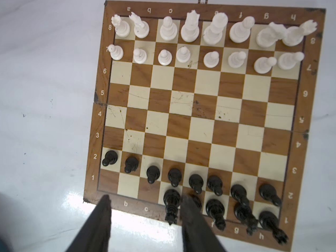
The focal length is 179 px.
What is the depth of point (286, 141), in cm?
18.6
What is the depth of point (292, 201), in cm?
18.6
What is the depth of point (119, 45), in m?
0.22
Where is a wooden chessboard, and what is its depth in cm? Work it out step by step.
Position in the image: (201, 129)
Edges: (93, 104), (308, 130)
Span in pixels = √((308 - 93)² + (130 - 104)²) = 217 px
True span ≈ 23.8 cm
Depth = focal length · true span / span in pixels = 179 · 23.8 / 217 = 19.6 cm
